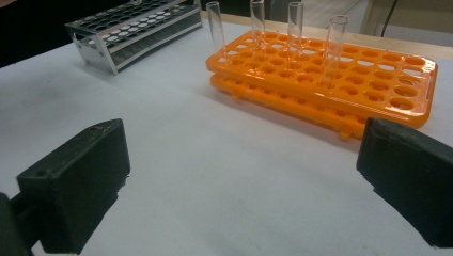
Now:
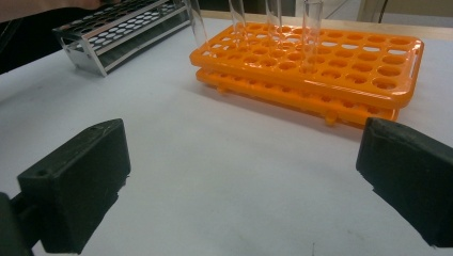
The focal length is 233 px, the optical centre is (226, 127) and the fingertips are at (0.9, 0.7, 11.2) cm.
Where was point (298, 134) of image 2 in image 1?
[312, 147]
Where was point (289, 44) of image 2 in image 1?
[306, 56]
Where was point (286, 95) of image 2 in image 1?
[301, 107]
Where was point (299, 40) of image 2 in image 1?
[316, 52]
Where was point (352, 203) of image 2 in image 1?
[366, 218]
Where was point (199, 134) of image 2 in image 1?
[212, 141]
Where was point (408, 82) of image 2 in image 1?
[424, 104]
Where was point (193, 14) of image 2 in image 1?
[215, 19]
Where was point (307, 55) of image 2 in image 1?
[325, 69]
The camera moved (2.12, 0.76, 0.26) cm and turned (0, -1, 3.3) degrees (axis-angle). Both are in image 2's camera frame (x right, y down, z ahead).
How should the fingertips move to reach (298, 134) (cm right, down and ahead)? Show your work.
Same point in image 1: (312, 147)
Lens distortion: small
Without the rotation = (312, 147) rotated by (0, 1, -3.3) degrees = (318, 142)
Shift in x = 318 - 298 = 20 px
Pixels from centre = 318 - 226 = 92 px
Depth = (focal length × move right - pixels from centre × move ahead) / shift = (233 × 2.12 - 92 × 0.26) / 20 = (493.96 - 23.92) / 20 = 470.04 / 20 = 23.5 cm
Right of the camera = (x - centre x) × depth / focal length = (298 - 226) × 23.5 / 233 = 7.3 cm
Down from the camera = (y - centre y) × depth / focal length = (134 - 127) × 23.5 / 233 = 0.7 cm
From the fingertips = (right, down, depth) - fingertips = (7.3, 0.7, 23.5) - (0.9, 0.7, 11.2) = (6.4, 0.0, 12.3) cm
Between the fingers? no
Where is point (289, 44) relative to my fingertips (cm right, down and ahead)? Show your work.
Same point in image 1: (306, 56)
Lens distortion: small
Without the rotation = (306, 56) rotated by (0, 1, -3.3) degrees = (306, 51)
Shift in x = 306 - 289 = 17 px
Pixels from centre = 306 - 226 = 80 px
Depth = (focal length × move right - pixels from centre × move ahead) / shift = (233 × 2.12 - 80 × 0.26) / 17 = (493.96 - 20.8) / 17 = 473.16 / 17 = 27.8 cm
Right of the camera = (x - centre x) × depth / focal length = (289 - 226) × 27.8 / 233 = 7.5 cm
Down from the camera = (y - centre y) × depth / focal length = (44 - 127) × 27.8 / 233 = -9.9 cm
From the fingertips = (right, down, depth) - fingertips = (7.5, -9.9, 27.8) - (0.9, 0.7, 11.2) = (6.6, -10.6, 16.6) cm
Between the fingers? no
